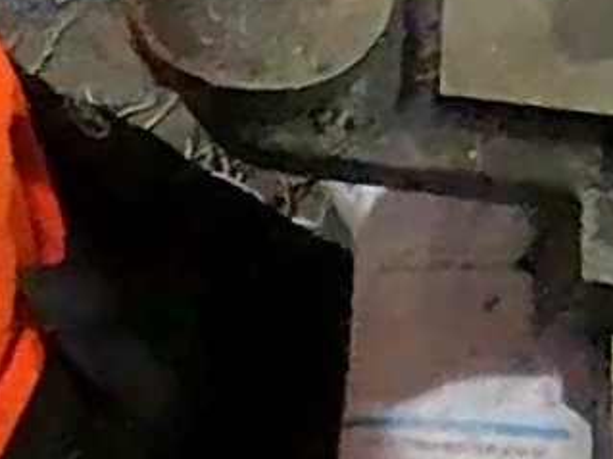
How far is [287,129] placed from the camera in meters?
0.46

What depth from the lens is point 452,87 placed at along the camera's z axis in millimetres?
462

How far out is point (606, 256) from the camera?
0.46 m

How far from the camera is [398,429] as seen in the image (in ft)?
1.80

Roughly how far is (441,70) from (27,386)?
0.23 meters

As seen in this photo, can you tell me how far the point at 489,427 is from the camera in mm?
536

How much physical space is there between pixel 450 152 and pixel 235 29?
9.5cm

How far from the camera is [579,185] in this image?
1.492 feet

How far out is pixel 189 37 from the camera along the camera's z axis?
0.43 m

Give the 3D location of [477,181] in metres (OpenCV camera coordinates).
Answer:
(0.065, -0.018, 0.458)

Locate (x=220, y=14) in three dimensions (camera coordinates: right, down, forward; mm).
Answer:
(-32, -80, 439)

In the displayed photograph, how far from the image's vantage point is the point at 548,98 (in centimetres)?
46.1

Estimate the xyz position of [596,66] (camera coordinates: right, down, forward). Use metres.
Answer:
(0.110, -0.063, 0.462)

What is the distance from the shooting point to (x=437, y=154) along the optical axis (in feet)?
1.50
